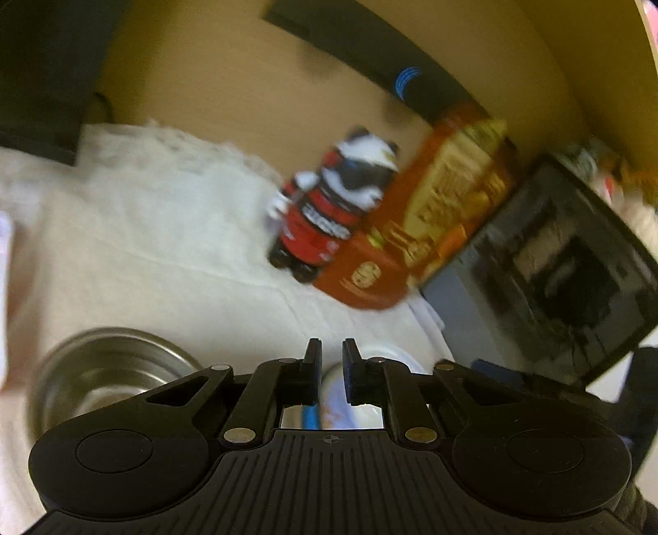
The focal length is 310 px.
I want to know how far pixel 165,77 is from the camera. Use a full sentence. Pixel 165,77 appears at a camera distance of 32.1 centimetres.
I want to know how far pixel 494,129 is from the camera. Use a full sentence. Pixel 494,129 appears at a camera distance of 32.4 centimetres.
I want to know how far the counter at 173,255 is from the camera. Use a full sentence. The counter at 173,255 appears at a camera distance of 36.7 centimetres.
